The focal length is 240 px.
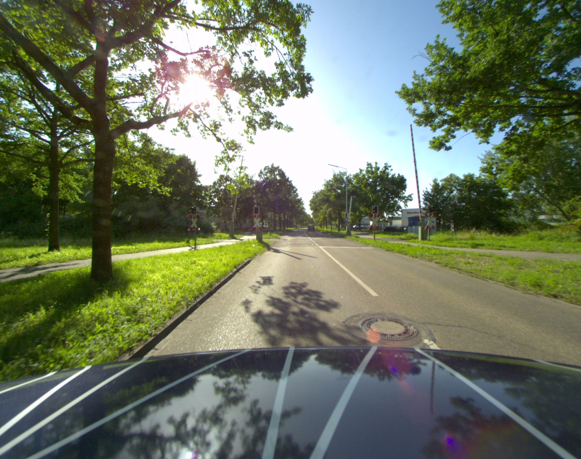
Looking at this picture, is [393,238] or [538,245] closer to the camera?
[538,245]

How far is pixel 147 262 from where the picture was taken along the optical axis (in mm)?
9529

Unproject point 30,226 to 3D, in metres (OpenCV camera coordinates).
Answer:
(-33.25, -0.47, 31.35)

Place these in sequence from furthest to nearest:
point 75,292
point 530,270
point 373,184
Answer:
1. point 373,184
2. point 530,270
3. point 75,292

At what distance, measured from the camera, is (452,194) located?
3820 centimetres

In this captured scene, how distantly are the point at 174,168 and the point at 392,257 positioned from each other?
112 feet

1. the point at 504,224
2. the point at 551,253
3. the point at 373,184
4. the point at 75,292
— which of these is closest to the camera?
the point at 75,292

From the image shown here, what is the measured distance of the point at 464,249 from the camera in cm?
1450

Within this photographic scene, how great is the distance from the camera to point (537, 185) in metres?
33.4

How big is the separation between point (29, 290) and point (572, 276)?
528 inches

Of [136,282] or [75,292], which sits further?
[136,282]

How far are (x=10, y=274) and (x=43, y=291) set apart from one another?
4.26 metres

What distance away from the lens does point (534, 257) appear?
35.0 ft

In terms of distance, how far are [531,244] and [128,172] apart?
21986mm

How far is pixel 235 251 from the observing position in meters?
13.4

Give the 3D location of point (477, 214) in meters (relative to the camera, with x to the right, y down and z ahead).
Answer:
(25.45, -2.08, 32.88)

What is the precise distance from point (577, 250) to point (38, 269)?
23.5 meters

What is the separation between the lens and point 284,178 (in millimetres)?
48160

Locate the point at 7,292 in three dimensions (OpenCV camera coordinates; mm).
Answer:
(-6366, 1416, 5559)

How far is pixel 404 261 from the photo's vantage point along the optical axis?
33.6ft

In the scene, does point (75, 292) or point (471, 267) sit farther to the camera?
point (471, 267)

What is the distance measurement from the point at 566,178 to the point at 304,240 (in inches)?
1489

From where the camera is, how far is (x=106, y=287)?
5394 millimetres
